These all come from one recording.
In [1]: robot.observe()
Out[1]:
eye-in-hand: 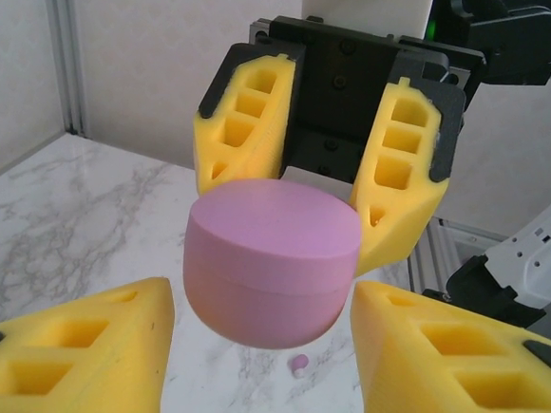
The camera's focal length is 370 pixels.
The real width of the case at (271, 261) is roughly 3.7cm.
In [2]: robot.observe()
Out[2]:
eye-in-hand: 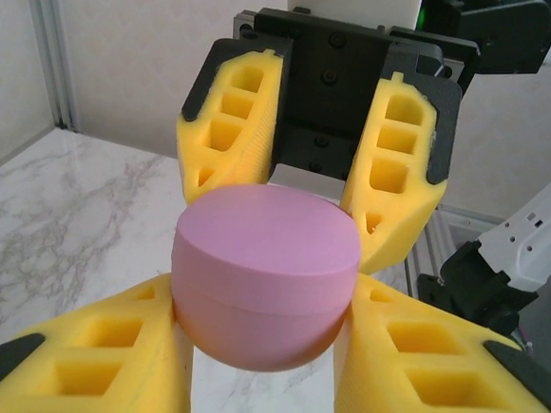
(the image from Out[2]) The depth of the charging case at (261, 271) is 6.2cm.
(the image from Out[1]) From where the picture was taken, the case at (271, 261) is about 7.1cm away.
